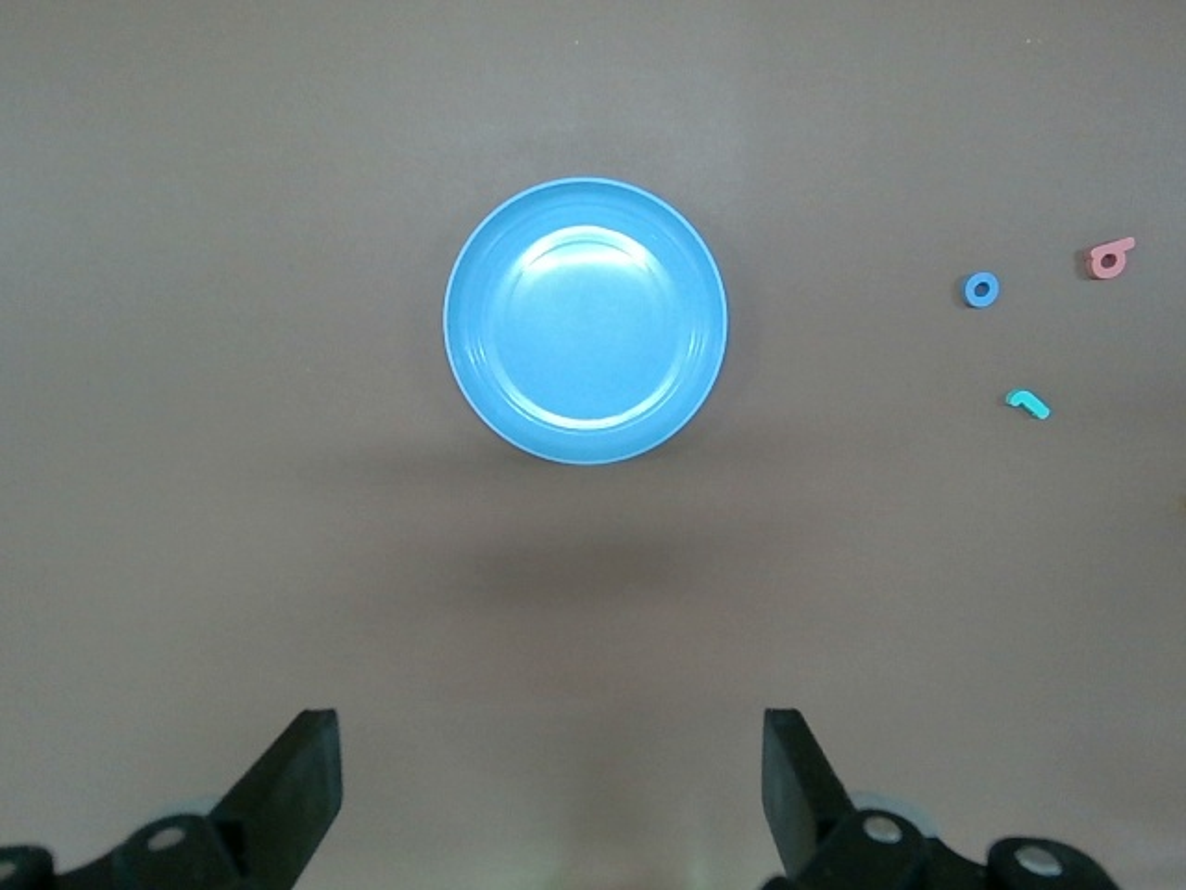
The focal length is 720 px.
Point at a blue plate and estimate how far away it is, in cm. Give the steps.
Pixel: (586, 316)
Edges: (584, 178), (584, 462)
Span in pixels = 462 − 178 = 284 px
True span ≈ 19.6 cm
Distance from the camera = focal length × true span ÷ span in pixels = 720 × 19.6 ÷ 284 = 49.7 cm
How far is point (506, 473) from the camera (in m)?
0.55
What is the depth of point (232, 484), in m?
0.54
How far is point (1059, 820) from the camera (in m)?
0.63
